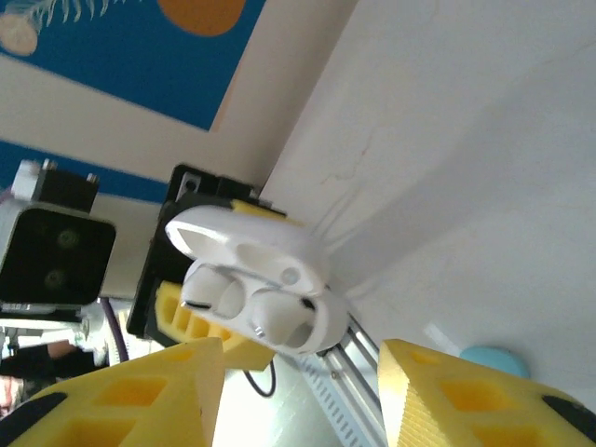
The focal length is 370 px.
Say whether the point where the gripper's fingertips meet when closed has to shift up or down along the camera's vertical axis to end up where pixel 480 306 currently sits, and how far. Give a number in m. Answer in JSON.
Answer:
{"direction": "down", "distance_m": 0.055}

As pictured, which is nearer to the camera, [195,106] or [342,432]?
[342,432]

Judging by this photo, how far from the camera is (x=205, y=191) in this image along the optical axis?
0.656ft

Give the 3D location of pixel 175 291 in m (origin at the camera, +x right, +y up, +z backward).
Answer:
(-0.052, -0.030, -0.158)

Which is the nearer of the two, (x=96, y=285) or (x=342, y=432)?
(x=96, y=285)

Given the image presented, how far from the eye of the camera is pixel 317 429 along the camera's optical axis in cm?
52.7

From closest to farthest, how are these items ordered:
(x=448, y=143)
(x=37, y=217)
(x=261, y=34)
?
(x=37, y=217) → (x=448, y=143) → (x=261, y=34)

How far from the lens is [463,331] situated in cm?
39.0

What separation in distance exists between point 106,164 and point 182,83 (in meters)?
0.20

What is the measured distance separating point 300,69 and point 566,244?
0.55 m

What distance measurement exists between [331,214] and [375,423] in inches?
11.65

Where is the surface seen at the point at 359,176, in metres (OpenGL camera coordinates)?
(0.097, 0.069, -0.550)

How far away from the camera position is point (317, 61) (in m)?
0.72

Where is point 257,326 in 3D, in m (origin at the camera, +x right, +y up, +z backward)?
(-0.011, -0.031, -0.109)

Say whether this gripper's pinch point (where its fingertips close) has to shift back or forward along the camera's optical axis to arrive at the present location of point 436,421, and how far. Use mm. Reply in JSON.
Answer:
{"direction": "back", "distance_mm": 37}

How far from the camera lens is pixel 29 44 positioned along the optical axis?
20.13 inches

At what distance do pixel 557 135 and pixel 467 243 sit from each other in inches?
5.38

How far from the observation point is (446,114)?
456 millimetres

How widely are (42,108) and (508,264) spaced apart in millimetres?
674

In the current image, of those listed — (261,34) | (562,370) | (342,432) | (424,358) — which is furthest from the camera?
(261,34)

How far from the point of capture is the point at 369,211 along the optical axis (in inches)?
20.57

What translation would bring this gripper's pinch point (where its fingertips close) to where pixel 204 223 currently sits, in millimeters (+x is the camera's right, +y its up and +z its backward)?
(-30, 34, -21)

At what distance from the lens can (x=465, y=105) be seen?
0.44 m

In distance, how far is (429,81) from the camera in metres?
0.48

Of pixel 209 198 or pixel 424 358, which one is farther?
pixel 209 198

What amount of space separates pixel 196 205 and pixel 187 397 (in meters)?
0.11

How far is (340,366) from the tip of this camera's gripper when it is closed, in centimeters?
45.4
